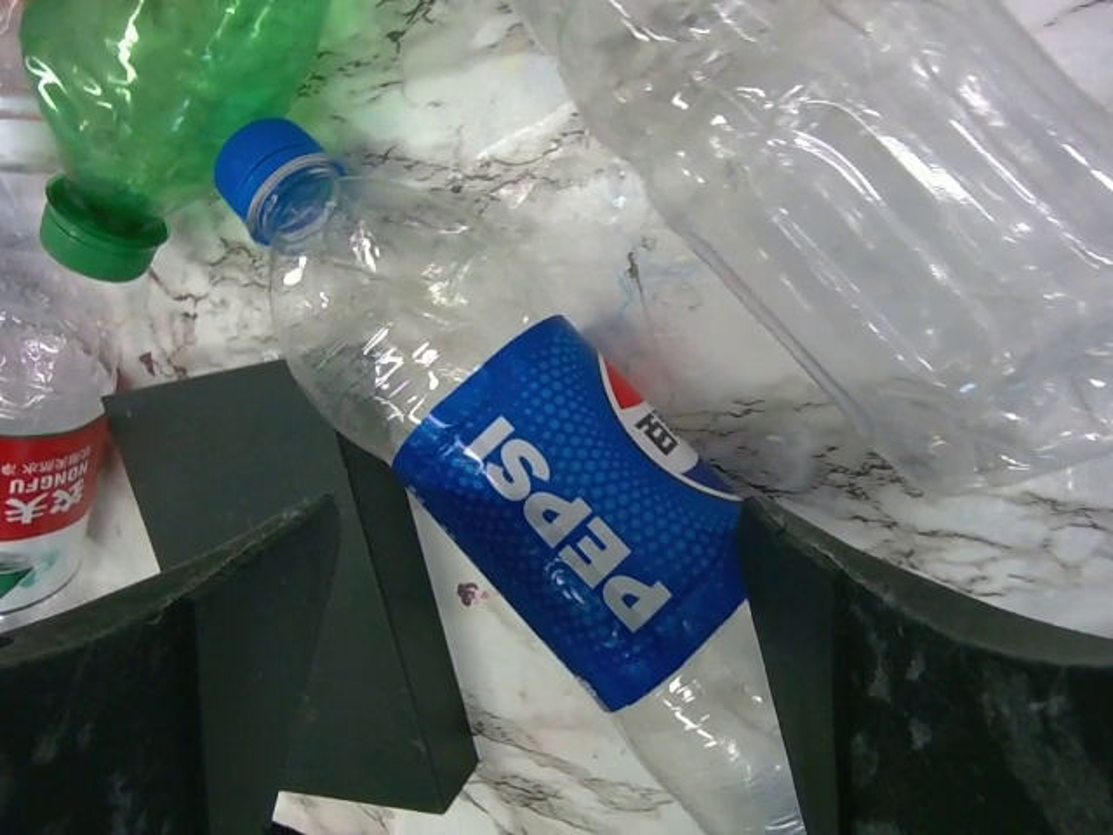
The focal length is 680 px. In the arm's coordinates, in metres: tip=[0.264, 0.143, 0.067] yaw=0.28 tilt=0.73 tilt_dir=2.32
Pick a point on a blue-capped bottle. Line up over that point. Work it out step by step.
Blue-capped bottle: at (419, 340)
Going straight down, the gripper lands at: (535, 511)
Offset right in the picture ≈ -0.031 m
Offset up in the picture ≈ 0.036 m
Picture right, in the arm's axes = (cos(yaw), sin(yaw)) = (cos(0.28), sin(0.28)) = (0.961, 0.276)
Picture up, in the arm's axes = (-sin(yaw), cos(yaw)) = (-0.276, 0.961)
Move = offset right × picture right + offset up × picture up = -0.031 × (0.961, 0.276) + 0.036 × (-0.276, 0.961) = (-0.040, 0.026) m
New position = tip + move = (0.264, 0.143) + (-0.040, 0.026) = (0.224, 0.169) m
Length of the move = √((-0.040)² + 0.026²) = 0.048 m
Lined up before the move (within 0.02 m)? 0.048 ≥ 0.02, so no
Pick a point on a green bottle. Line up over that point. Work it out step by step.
Green bottle: at (145, 86)
Going straight down, the gripper lands at: (535, 511)
Offset right in the picture ≈ -0.100 m
Offset up in the picture ≈ 0.096 m
Picture right, in the arm's axes = (cos(yaw), sin(yaw)) = (cos(0.28), sin(0.28)) = (0.961, 0.276)
Picture up, in the arm's axes = (-sin(yaw), cos(yaw)) = (-0.276, 0.961)
Move = offset right × picture right + offset up × picture up = -0.100 × (0.961, 0.276) + 0.096 × (-0.276, 0.961) = (-0.123, 0.065) m
New position = tip + move = (0.264, 0.143) + (-0.123, 0.065) = (0.141, 0.208) m
Length of the move = √((-0.123)² + 0.065²) = 0.139 m
Lined up before the move (within 0.02 m)? 0.139 ≥ 0.02, so no
